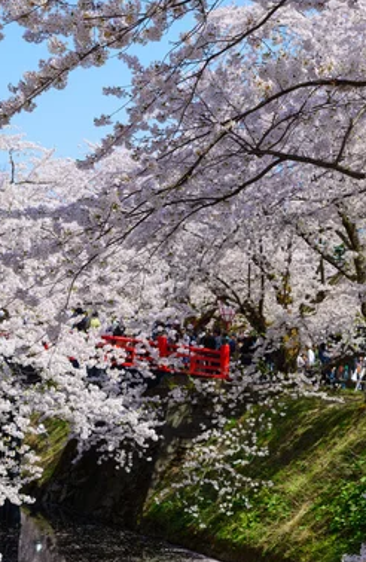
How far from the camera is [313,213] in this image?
1282 centimetres

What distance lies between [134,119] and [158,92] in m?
0.24

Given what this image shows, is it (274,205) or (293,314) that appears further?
(293,314)

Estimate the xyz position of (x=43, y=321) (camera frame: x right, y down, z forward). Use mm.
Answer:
(-2146, 632, 15540)

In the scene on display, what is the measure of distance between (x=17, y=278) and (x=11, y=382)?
2.08 m

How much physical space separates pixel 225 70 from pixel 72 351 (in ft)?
22.1

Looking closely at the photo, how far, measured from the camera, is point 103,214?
22.2ft

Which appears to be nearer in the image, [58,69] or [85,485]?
[58,69]

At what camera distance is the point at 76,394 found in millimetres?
16625

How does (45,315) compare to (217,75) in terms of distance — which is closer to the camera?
(217,75)

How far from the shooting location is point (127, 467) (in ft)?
70.9

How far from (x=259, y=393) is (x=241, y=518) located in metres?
3.59

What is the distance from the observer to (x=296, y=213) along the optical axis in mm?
13700

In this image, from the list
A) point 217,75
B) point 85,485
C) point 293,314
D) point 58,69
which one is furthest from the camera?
point 85,485

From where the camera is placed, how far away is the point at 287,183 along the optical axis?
13.8 meters

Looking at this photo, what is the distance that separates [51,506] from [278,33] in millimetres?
18180

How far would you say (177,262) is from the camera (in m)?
18.9

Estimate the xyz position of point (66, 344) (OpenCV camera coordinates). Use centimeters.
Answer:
(-187, 101, 1608)

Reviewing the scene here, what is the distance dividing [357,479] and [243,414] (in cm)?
558

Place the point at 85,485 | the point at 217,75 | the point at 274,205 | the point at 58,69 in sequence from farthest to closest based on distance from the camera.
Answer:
the point at 85,485, the point at 274,205, the point at 217,75, the point at 58,69

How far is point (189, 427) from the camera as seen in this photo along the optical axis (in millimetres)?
22604

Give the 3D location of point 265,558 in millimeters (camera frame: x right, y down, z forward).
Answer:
(1387, 4661, 16801)

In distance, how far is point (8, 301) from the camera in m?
15.1
